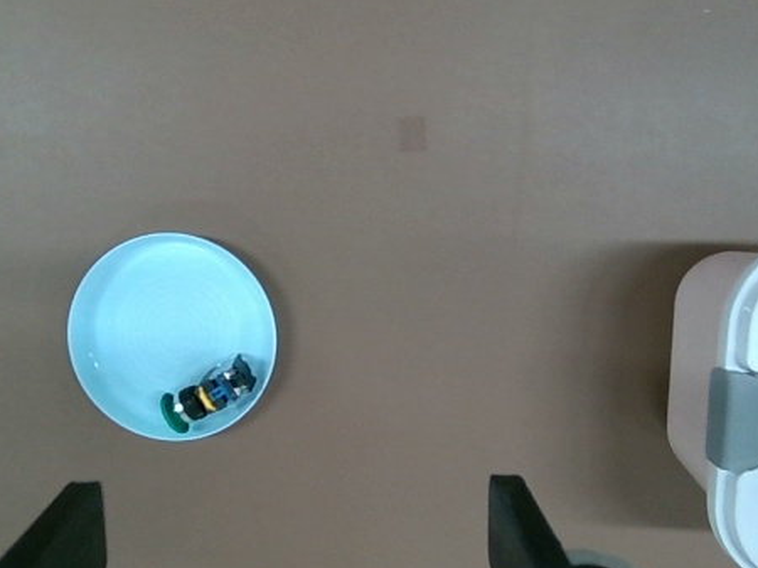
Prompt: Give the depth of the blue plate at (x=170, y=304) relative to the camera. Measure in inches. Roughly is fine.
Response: The estimated depth of the blue plate at (x=170, y=304) from the camera is 23 in.

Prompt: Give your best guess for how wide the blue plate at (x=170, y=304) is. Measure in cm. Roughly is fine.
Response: In reality, the blue plate at (x=170, y=304) is 18 cm wide.

